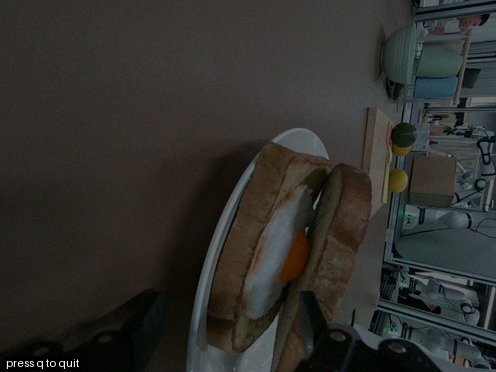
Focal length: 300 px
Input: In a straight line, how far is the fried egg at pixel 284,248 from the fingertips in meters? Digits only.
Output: 0.043
